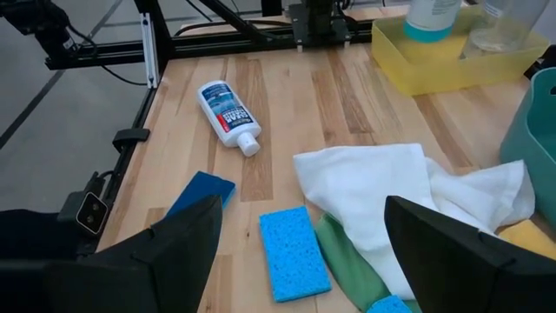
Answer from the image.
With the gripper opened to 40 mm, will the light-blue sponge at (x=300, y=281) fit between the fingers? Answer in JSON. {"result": false}
